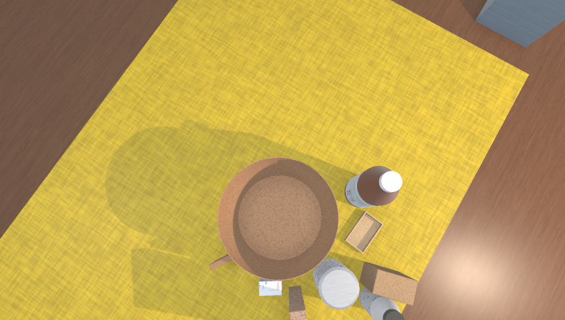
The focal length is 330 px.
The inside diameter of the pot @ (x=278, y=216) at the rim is 195 millimeters.
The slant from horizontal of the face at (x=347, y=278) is 0°.
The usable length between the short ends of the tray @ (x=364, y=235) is 67 millimeters.
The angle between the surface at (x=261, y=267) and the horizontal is 84°.
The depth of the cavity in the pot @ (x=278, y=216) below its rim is 132 millimeters.
